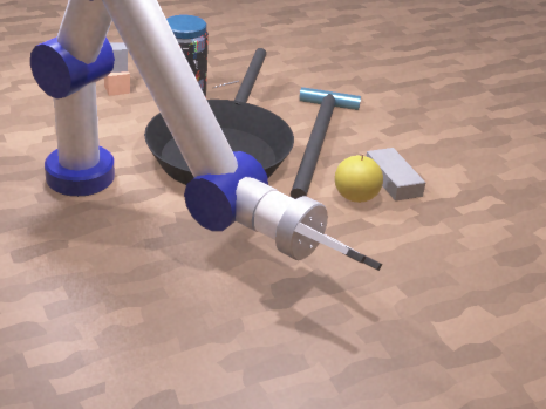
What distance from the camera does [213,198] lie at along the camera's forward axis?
103.1 cm

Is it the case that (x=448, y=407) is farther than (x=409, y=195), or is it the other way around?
(x=409, y=195)

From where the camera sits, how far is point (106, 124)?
1341mm

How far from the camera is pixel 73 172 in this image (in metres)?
1.152

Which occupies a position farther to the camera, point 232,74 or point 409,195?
point 232,74

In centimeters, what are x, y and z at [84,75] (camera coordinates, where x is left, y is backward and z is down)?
(25.8, -106.2, -17.7)

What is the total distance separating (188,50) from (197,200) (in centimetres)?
39.4

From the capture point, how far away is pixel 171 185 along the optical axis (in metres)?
1.206

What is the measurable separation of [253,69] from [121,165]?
327mm

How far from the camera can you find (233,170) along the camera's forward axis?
1.044 m

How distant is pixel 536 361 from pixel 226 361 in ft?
1.202

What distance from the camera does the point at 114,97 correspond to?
1423 millimetres

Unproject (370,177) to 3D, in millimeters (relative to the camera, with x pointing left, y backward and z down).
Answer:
(-143, -1166, -40)

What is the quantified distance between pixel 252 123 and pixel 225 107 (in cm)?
5.6

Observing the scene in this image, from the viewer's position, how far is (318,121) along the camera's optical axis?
135.5 centimetres

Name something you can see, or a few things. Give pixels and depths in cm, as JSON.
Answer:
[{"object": "hammer", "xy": [319, 133], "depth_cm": 132.0}, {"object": "block", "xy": [397, 175], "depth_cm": 122.5}, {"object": "cube", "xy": [117, 83], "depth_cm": 142.0}]

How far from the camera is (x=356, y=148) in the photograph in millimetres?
1338
